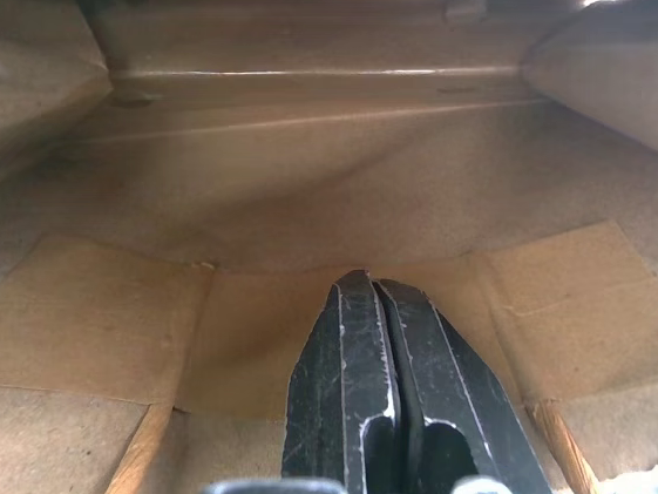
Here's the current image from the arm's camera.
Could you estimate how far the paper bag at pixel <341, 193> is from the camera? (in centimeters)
12.6 cm
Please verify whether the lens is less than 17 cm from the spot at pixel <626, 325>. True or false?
True
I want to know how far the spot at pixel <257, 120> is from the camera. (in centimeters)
12.9 cm
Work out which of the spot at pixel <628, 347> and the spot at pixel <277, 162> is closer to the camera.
The spot at pixel <628, 347>
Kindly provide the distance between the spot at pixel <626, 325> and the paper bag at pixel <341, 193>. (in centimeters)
7.4 cm
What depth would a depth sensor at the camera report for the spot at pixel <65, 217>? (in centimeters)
11.6 cm
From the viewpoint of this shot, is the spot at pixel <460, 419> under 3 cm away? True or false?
False
